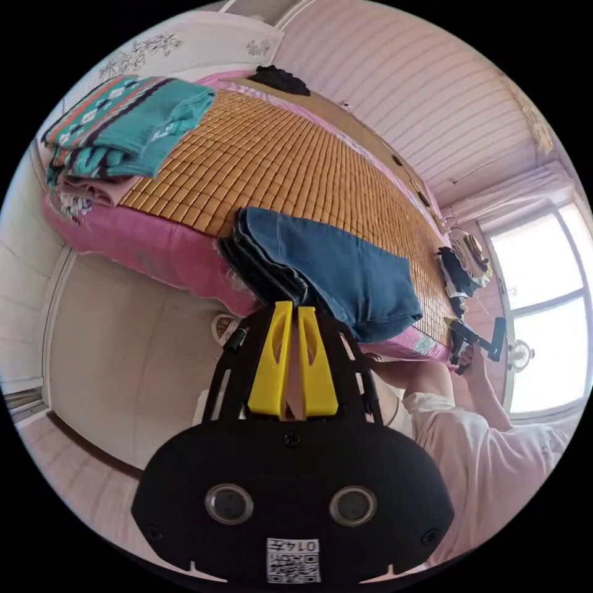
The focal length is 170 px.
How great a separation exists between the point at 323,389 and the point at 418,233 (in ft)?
3.99

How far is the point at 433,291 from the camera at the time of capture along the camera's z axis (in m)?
0.81

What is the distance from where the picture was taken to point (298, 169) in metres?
0.49

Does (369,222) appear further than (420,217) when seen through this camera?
No

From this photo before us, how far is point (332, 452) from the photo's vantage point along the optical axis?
42 mm

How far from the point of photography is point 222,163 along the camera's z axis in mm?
360

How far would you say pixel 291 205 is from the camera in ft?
1.43

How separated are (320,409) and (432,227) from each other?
1.73 m

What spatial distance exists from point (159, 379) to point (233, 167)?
0.97m

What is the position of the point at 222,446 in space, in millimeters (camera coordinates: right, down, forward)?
(-25, 47, 42)

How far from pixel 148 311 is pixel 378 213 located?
1.21 meters

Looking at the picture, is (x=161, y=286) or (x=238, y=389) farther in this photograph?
(x=161, y=286)

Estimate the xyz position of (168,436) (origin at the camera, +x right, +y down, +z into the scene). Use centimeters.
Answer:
(-69.3, 71.0, 59.6)

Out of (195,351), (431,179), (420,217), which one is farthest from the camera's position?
(431,179)

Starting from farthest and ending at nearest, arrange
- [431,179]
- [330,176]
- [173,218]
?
[431,179] > [330,176] > [173,218]

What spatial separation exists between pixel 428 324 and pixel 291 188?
0.83 meters

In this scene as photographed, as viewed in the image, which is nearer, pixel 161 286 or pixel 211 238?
pixel 211 238

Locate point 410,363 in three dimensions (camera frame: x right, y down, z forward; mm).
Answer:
(583, 315, 764)

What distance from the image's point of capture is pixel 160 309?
724mm

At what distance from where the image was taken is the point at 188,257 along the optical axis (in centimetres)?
33.5

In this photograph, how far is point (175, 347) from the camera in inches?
28.81

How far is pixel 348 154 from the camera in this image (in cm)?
73.6

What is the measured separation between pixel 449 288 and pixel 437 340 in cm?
45.1
